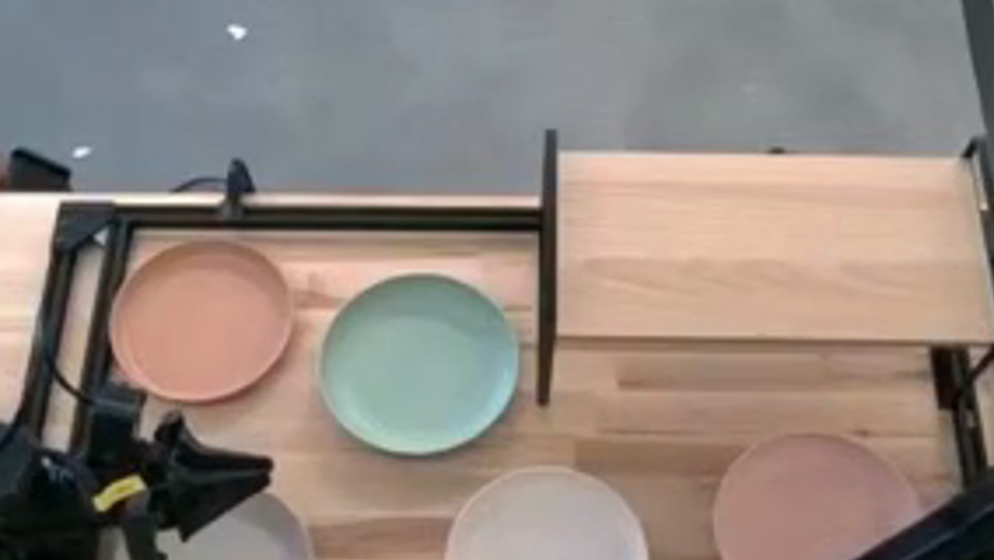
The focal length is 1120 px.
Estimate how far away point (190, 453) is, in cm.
88.8
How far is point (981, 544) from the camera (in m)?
0.67
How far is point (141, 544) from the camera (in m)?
0.79
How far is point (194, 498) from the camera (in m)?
0.86
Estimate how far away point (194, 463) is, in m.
0.89
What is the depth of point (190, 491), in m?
0.85
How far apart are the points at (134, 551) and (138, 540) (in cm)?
0.9
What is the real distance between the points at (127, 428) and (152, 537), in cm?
9.1
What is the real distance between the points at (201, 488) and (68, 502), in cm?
10.0
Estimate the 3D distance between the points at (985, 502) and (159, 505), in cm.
56.9
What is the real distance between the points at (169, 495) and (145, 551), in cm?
5.2
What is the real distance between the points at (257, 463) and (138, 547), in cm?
12.9
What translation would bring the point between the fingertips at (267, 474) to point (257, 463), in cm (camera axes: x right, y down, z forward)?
-1.0, -0.8, 0.8
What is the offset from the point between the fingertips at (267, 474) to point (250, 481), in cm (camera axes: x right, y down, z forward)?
-0.9, 0.4, -2.0
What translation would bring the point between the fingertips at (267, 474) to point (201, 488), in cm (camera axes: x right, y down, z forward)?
-4.3, 0.8, -3.4
